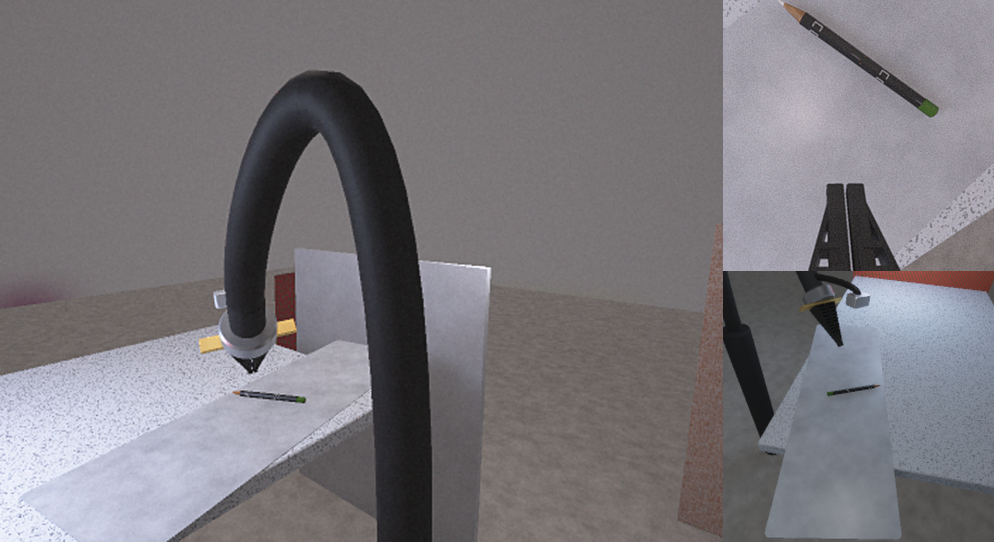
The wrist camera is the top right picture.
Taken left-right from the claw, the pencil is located 21 mm to the right.
